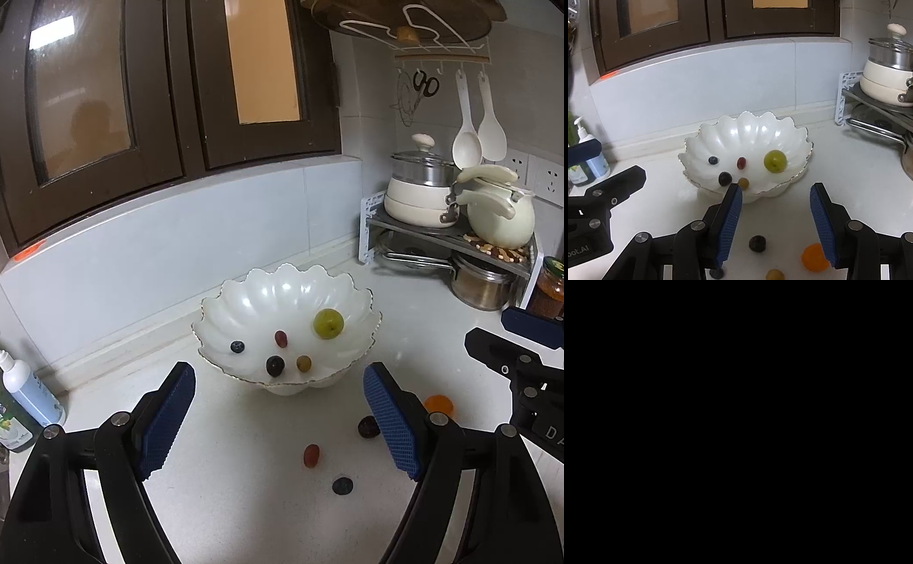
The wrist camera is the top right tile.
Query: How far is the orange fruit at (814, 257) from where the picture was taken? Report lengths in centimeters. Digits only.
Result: 22.3
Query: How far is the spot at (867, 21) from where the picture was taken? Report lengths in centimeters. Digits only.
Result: 41.7
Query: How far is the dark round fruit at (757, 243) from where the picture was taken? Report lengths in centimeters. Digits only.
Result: 27.2
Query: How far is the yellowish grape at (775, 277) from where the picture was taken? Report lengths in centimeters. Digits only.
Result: 22.0
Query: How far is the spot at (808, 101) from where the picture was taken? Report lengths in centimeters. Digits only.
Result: 55.1
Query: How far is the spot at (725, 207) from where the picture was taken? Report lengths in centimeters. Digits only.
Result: 9.8
